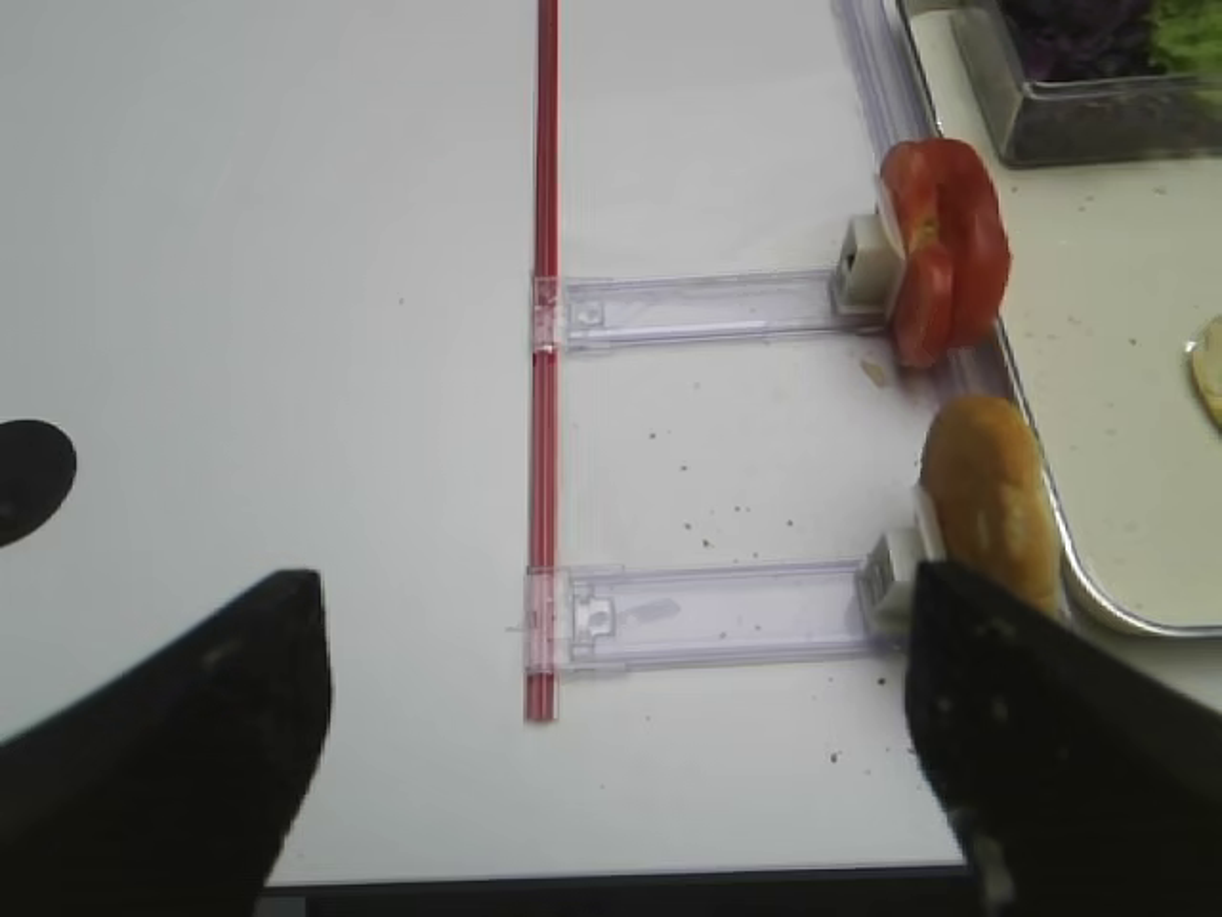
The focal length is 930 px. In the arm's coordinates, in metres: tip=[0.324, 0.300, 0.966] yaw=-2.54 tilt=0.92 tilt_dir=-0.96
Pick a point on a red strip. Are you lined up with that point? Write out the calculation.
Red strip: pixel (545, 386)
Where the gripper would land, going straight down: (621, 843)
Offset right in the image ≈ -0.031 m
Offset up in the image ≈ 0.175 m
Image right, in the arm's axes = (cos(yaw), sin(yaw)) = (cos(-2.54), sin(-2.54)) = (-0.824, -0.566)
Image up, in the arm's axes = (-sin(yaw), cos(yaw)) = (0.566, -0.824)
Move = offset right × image right + offset up × image up = -0.031 × (-0.824, -0.566) + 0.175 × (0.566, -0.824) = (0.125, -0.127) m
New position = tip + move = (0.324, 0.300) + (0.125, -0.127) = (0.449, 0.173) m
Distance to move = √(0.125² + (-0.127)²) = 0.178 m
Lined up (within 0.02 m)? 0.178 ≥ 0.02, so no
